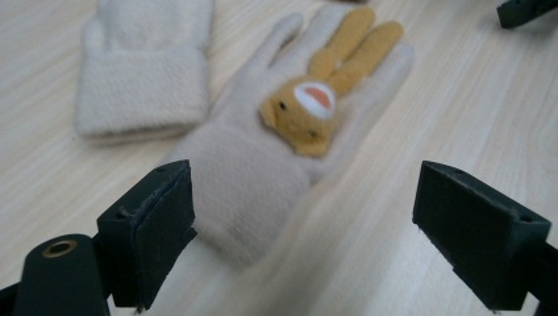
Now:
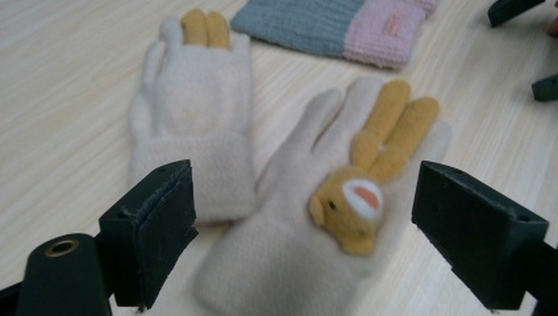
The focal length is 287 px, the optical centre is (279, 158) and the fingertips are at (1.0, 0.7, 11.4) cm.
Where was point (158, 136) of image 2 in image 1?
[109, 50]
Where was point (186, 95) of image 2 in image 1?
[140, 11]
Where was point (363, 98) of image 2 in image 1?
[326, 22]
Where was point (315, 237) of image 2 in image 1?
[265, 139]
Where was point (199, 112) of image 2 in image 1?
[153, 28]
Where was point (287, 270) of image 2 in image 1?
[234, 167]
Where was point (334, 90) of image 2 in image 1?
[296, 14]
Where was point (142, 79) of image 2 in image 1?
[98, 4]
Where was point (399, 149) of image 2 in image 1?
[358, 64]
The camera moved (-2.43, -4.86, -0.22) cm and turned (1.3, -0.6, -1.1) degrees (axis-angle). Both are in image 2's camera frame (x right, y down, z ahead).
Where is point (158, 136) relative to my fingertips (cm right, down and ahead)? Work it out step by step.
Same point in image 1: (109, 50)
Lens distortion: small
Corrected for the turn = (109, 50) rotated by (-1.3, 0.6, 1.1) degrees = (116, 55)
Parallax in y = 55 - 136 = -81 px
Pixels from centre = 55 - 158 = -103 px
Depth = (focal length × move down - pixels from centre × move ahead) / parallax = (287 × (-4.86) - (-103) × (-0.22)) / (-81) = (-1394.82 - 22.66) / (-81) = -1417.48 / (-81) = 17.5 cm
Right of the camera = (x - centre x) × depth / focal length = (158 - 279) × 17.5 / 287 = -7.4 cm
Down from the camera = (y - centre y) × depth / focal length = (136 - 158) × 17.5 / 287 = -1.3 cm
Offset = (right, down, depth) - fingertips = (-7.4, -1.3, 17.5) - (1.0, 0.7, 11.4) = (-8.4, -2.0, 6.1) cm
Between the fingers? no
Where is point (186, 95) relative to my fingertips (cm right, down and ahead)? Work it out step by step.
Same point in image 1: (140, 11)
Lens distortion: small
Corrected for the turn = (140, 11) rotated by (-1.3, 0.6, 1.1) degrees = (148, 17)
Parallax in y = 17 - 95 = -78 px
Pixels from centre = 17 - 158 = -141 px
Depth = (focal length × move down - pixels from centre × move ahead) / parallax = (287 × (-4.86) - (-141) × (-0.22)) / (-78) = (-1394.82 - 31.02) / (-78) = -1425.84 / (-78) = 18.3 cm
Right of the camera = (x - centre x) × depth / focal length = (186 - 279) × 18.3 / 287 = -5.9 cm
Down from the camera = (y - centre y) × depth / focal length = (95 - 158) × 18.3 / 287 = -4.0 cm
Offset = (right, down, depth) - fingertips = (-5.9, -4.0, 18.3) - (1.0, 0.7, 11.4) = (-6.9, -4.7, 6.9) cm
Between the fingers? no
